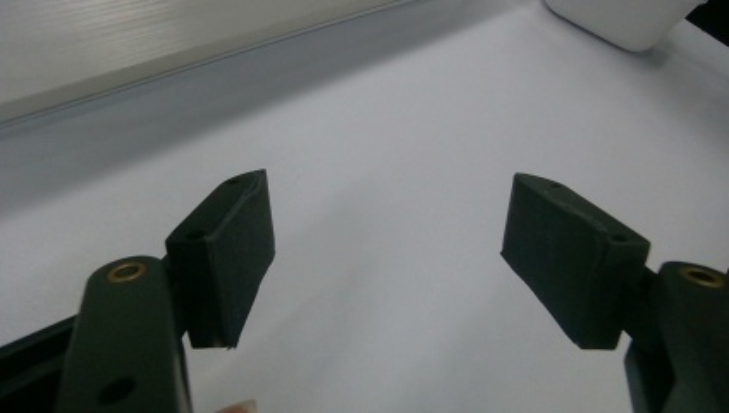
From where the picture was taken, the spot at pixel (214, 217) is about 8 centimeters away.
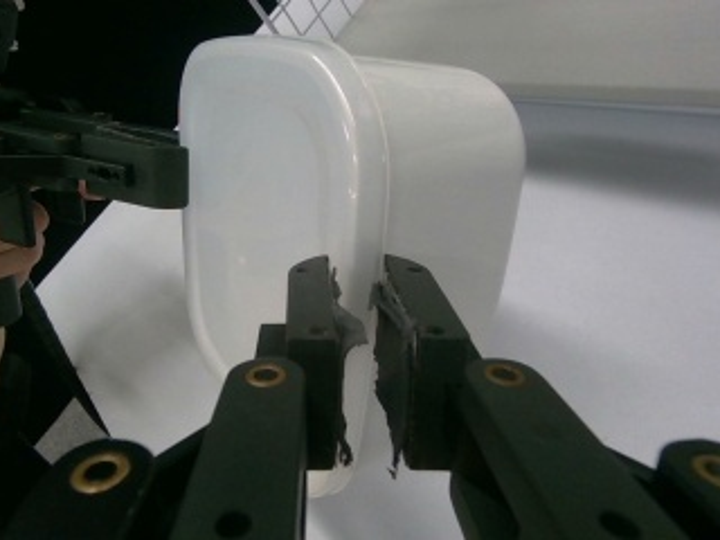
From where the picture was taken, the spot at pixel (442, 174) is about 14 centimeters away.
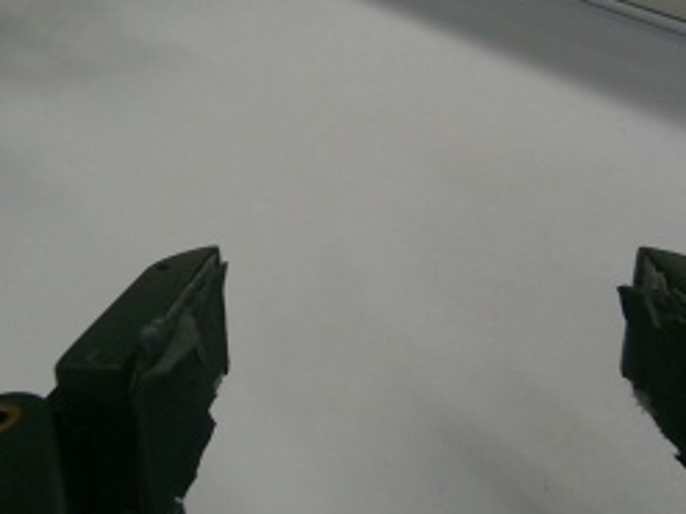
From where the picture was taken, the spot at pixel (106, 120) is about 26 centimeters away.
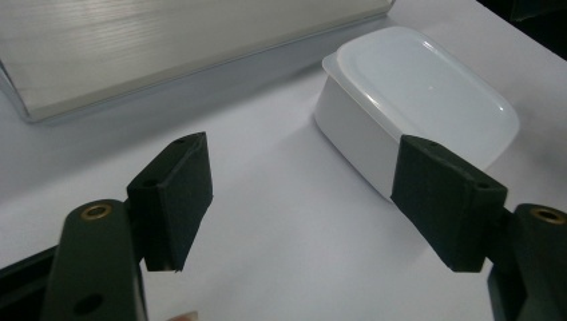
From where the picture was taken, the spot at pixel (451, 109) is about 20 centimeters away.
